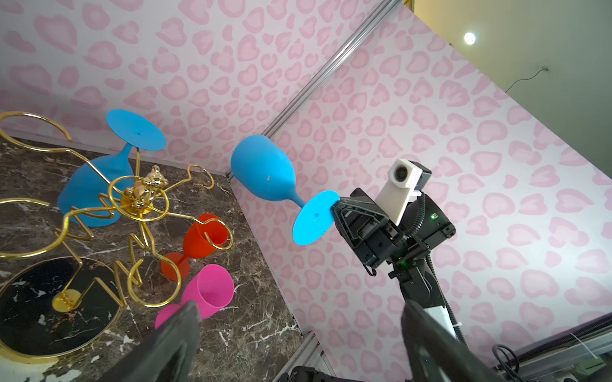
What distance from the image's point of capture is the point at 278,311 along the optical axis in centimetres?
74.5

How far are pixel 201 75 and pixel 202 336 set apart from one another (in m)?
0.651

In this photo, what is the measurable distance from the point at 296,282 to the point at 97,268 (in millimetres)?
632

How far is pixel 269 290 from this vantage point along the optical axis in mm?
772

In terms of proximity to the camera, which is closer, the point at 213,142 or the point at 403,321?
the point at 403,321

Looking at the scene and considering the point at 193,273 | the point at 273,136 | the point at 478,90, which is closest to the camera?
the point at 193,273

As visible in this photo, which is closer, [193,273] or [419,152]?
[193,273]

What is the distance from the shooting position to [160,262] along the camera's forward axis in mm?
540

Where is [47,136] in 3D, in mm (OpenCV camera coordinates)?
(-603, -122, 514)

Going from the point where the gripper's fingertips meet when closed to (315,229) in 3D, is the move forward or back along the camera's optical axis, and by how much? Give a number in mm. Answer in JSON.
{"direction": "forward", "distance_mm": 178}

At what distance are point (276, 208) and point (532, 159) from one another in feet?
2.736

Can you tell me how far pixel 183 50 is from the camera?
1.803 ft

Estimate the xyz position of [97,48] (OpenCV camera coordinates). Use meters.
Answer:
(-0.428, -0.285, 0.457)

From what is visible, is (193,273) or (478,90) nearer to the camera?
(193,273)

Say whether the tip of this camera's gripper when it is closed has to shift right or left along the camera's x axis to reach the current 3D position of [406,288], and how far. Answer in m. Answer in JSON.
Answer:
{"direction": "right", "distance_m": 0.176}

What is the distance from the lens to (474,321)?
24.51 inches

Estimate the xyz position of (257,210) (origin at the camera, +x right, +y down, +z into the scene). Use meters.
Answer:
(-0.188, 0.087, 0.984)

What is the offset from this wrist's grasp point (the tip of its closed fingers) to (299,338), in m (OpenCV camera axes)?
(0.005, 0.429, 0.651)

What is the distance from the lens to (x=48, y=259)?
389 mm

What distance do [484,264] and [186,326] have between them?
31.82 inches

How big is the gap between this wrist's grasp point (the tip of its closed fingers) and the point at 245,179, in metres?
0.248

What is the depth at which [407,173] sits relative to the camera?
0.291 metres

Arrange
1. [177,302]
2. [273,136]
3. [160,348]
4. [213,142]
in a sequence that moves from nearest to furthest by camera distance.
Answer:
[160,348]
[177,302]
[213,142]
[273,136]

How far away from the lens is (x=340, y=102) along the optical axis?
0.840 metres

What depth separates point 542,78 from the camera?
6.059 feet

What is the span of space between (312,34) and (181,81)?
443 millimetres

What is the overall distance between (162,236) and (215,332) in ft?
0.908
